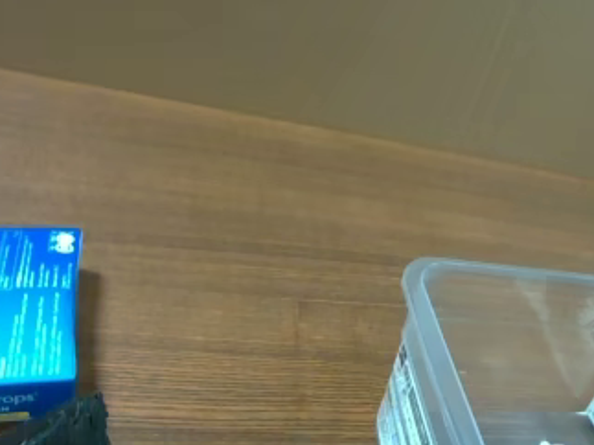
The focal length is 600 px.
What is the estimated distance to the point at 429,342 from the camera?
22.4cm

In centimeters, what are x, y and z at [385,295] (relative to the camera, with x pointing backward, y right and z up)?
(-41.4, 6.2, -5.1)

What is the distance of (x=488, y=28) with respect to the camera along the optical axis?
0.573 meters

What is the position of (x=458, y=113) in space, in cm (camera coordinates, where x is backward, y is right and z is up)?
(-62.7, 17.6, 11.9)

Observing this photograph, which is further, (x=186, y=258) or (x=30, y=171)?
(x=30, y=171)

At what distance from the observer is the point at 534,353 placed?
1.020 ft

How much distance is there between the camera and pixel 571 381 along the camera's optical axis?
0.326m

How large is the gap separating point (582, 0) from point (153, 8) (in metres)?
0.412

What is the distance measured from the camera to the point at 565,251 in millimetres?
514

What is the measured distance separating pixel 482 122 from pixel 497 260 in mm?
213

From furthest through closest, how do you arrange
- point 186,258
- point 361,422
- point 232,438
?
point 186,258 → point 361,422 → point 232,438

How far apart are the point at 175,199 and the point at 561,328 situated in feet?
0.956

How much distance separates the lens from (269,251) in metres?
0.434

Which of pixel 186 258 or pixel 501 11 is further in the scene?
pixel 501 11

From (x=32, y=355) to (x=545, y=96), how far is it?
545mm

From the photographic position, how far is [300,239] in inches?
17.78

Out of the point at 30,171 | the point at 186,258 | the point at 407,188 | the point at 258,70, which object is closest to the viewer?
the point at 186,258

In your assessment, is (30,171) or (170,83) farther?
(170,83)

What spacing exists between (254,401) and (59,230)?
0.471ft

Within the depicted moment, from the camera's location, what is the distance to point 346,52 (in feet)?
1.931

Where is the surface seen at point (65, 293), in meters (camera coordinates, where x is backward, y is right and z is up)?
(-0.313, -0.110, -0.034)

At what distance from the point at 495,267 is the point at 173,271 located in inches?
8.21

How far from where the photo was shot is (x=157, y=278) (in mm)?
386
